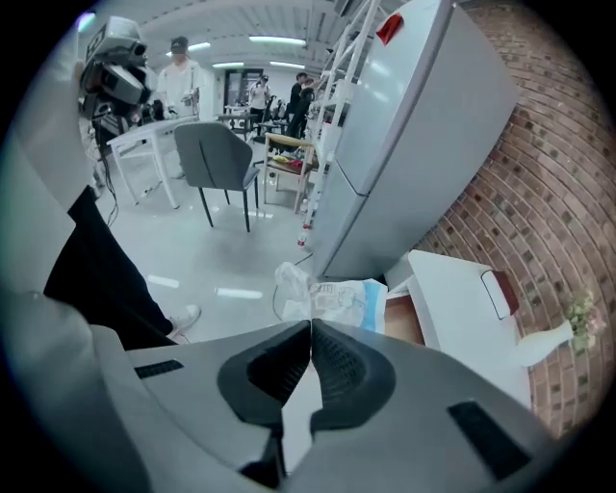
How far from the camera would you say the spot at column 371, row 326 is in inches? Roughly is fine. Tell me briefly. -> 5 in, roughly.
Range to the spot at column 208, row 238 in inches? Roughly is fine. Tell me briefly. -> Somewhere near 46 in.
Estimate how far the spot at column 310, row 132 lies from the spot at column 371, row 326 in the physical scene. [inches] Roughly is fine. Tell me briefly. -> Close to 124 in.
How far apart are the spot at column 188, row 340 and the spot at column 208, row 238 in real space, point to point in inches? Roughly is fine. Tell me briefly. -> Around 33 in.
